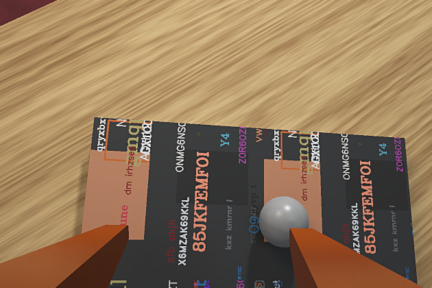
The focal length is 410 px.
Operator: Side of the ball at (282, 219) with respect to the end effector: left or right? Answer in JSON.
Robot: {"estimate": "right"}
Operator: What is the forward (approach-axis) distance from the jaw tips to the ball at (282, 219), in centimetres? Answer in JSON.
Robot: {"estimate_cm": 11.3}
